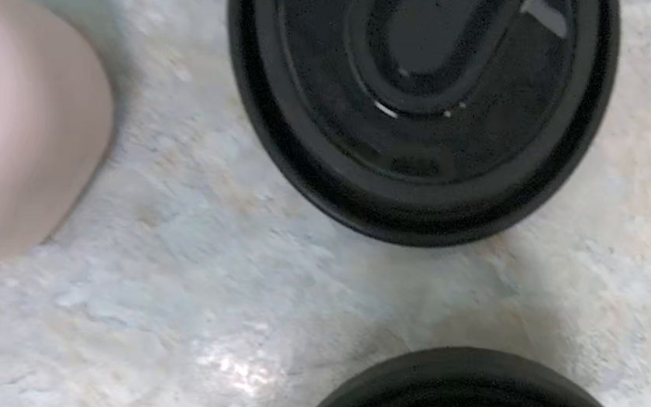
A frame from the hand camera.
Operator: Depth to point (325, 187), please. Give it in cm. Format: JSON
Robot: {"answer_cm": 11}
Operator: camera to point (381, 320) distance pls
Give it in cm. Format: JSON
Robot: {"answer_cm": 14}
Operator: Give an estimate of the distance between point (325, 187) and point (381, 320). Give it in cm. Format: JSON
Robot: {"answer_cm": 4}
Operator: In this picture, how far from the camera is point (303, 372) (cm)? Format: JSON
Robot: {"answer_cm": 14}
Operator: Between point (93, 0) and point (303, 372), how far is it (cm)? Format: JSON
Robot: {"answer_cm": 9}
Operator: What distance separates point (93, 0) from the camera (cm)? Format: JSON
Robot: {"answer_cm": 15}
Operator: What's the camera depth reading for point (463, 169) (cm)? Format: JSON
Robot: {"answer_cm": 11}
